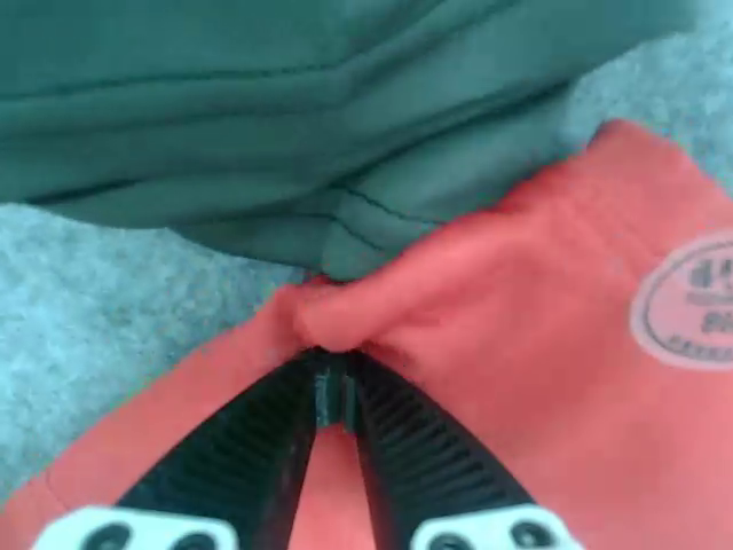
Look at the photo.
Distance from point <152, 101> to point <263, 281>? [cm] Use a full sentence.
Between point <263, 281> and point <152, 101>, the distance is 5.3 centimeters.
What's the range from the camera to point <168, 508>? [cm] Use a full sentence.
Looking through the camera, point <168, 508> is about 7.9 centimeters away.
What's the z-distance of point <326, 425> from the camera? [cm] Use a full sentence.
The camera is separated from point <326, 425> by 11.9 centimeters.
